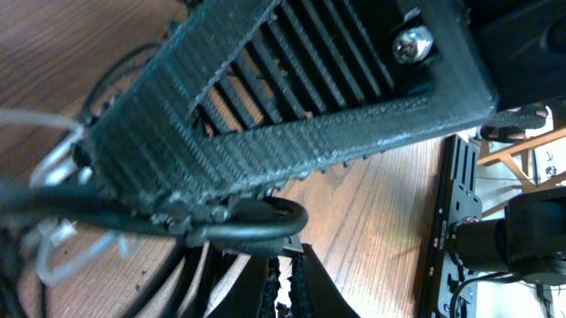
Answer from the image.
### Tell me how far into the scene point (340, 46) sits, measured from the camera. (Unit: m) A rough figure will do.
0.06 metres

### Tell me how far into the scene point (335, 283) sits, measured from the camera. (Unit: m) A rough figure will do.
0.31 metres

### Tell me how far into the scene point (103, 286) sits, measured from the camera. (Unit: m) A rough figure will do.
0.22 metres

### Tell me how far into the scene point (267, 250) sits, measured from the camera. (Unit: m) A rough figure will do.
0.07 metres

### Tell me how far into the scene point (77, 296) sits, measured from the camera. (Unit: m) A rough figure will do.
0.21 metres

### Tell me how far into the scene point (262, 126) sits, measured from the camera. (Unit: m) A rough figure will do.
0.05 metres

